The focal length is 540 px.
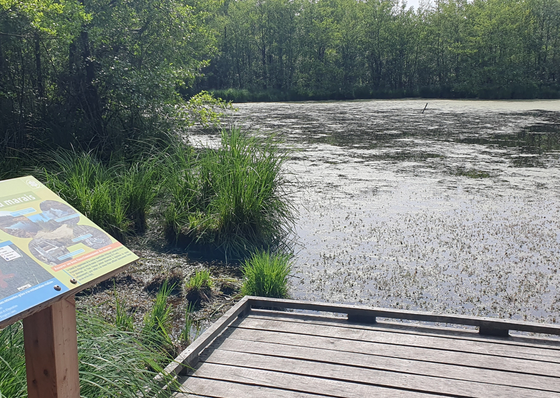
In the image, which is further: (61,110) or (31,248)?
(61,110)

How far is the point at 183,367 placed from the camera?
257 centimetres

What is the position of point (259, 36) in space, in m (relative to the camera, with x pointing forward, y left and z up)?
(44.09, 1.66, 13.22)

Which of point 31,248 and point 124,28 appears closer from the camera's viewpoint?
point 31,248

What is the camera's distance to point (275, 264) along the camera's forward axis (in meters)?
4.12

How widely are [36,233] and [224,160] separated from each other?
13.5ft

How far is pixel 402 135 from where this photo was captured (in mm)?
14492

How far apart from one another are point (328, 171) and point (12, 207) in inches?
308

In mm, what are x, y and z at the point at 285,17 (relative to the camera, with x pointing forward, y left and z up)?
(41906, -454, 13996)

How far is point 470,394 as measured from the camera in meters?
2.33

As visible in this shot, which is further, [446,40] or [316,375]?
[446,40]

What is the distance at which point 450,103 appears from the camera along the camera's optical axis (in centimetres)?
2789

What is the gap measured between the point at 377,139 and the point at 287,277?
9.63 meters

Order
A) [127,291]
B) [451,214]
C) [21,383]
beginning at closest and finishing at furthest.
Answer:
[21,383]
[127,291]
[451,214]

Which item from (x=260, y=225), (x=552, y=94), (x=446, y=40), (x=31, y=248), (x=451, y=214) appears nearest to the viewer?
(x=31, y=248)

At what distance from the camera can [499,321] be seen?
116 inches

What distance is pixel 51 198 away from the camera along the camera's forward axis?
1887mm

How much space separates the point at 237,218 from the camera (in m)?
5.36

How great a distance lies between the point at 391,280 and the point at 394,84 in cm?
3964

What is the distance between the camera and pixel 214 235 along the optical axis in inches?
211

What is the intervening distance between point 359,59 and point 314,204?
3697 centimetres

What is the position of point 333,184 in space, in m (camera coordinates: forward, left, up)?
(8.35, -0.82, 0.23)

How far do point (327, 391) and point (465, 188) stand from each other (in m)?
6.19
